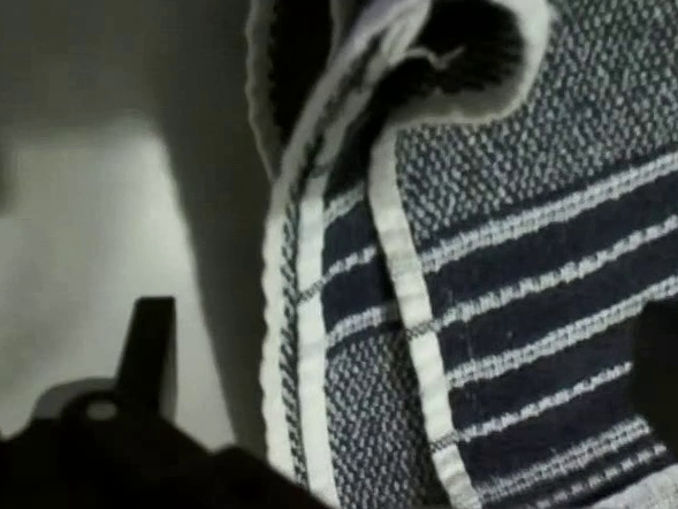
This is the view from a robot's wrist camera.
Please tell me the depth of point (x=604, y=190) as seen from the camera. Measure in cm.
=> around 23.5 cm
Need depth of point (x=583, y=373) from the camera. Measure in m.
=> around 0.257 m
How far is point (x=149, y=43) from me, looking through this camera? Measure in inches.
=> around 8.0 in
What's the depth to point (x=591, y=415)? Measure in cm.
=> around 26.4 cm
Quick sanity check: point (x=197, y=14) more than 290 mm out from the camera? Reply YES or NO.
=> NO
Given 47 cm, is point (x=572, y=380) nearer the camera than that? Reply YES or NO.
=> YES
